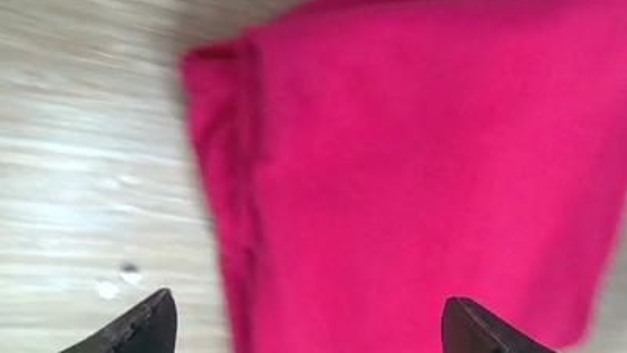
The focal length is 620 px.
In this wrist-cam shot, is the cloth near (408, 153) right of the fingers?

yes

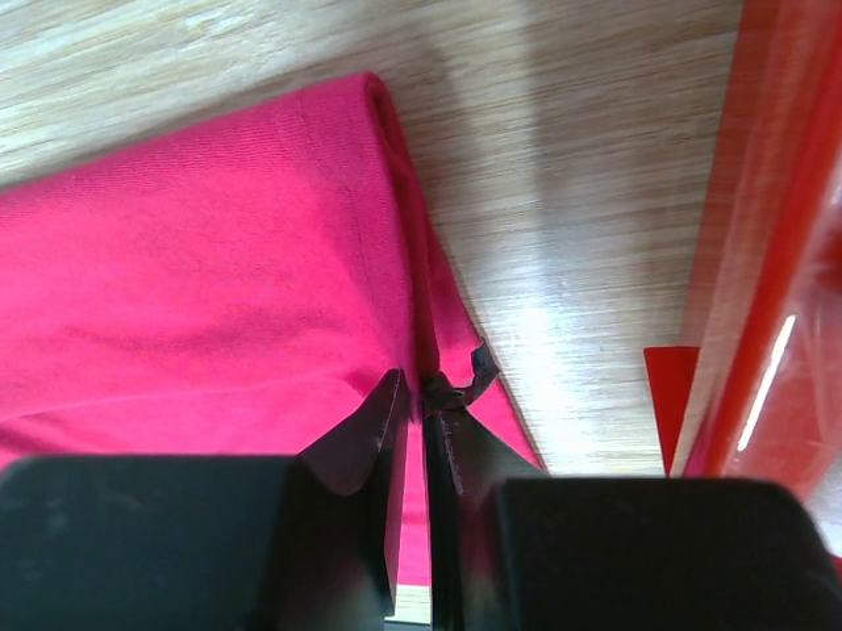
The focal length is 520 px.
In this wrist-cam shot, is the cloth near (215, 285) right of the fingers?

no

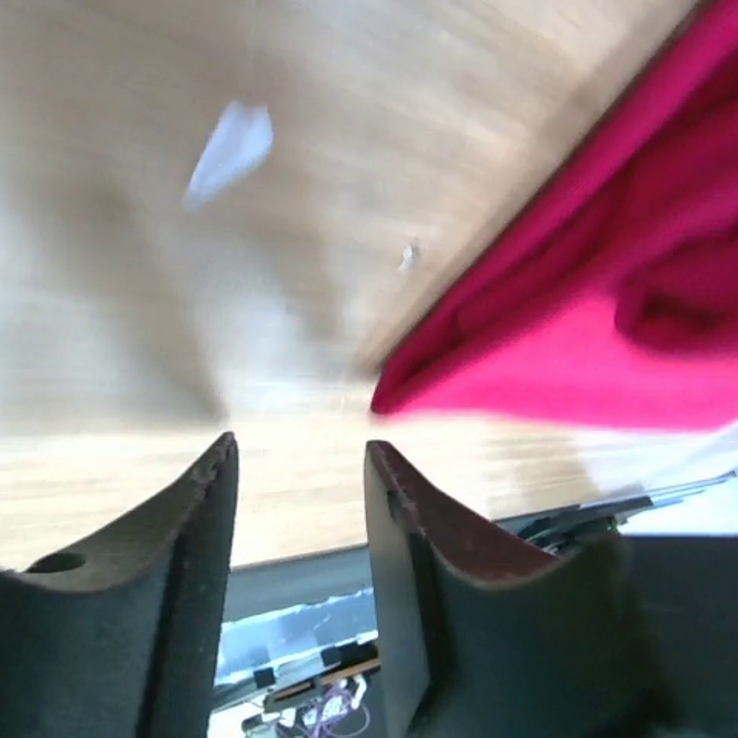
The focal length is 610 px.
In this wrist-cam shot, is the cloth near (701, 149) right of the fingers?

yes

